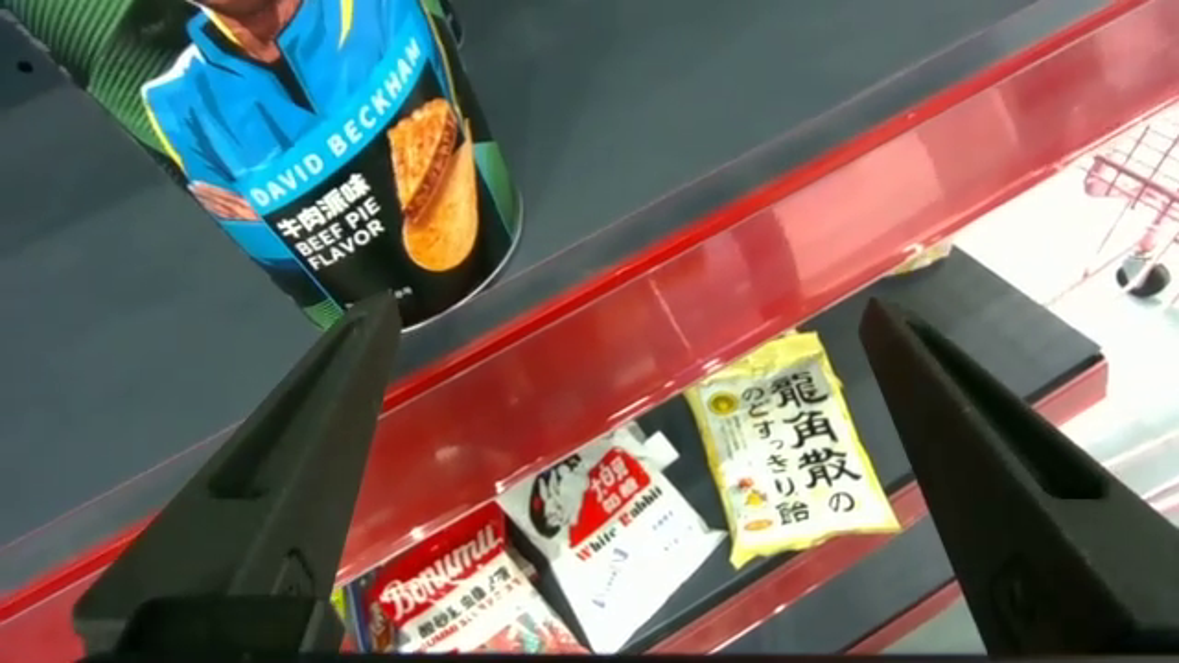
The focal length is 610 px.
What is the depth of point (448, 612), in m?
0.494
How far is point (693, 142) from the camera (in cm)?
16.4
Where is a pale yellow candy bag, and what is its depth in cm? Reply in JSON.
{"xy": [804, 496], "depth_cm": 50.0}
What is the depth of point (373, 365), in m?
0.111
